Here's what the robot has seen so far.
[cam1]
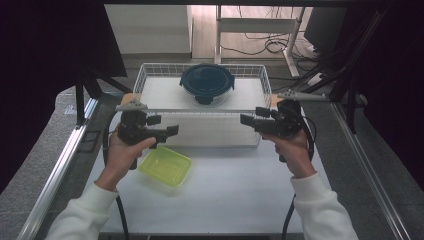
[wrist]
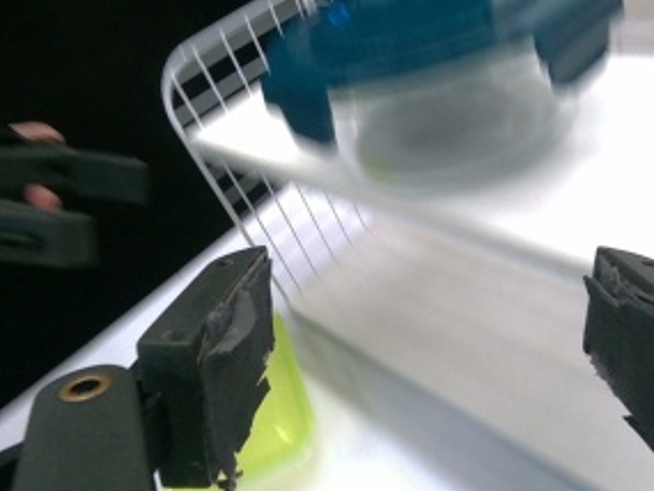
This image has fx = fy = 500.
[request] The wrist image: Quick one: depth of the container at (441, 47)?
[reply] 6.6 in.
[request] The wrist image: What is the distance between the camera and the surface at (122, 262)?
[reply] 49.1 in.
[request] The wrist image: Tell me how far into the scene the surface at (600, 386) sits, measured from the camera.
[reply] 12.4 in.
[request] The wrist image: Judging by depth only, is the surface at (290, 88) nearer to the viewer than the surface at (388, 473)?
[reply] Yes.
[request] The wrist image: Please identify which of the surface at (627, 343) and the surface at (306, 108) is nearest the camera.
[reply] The surface at (627, 343).
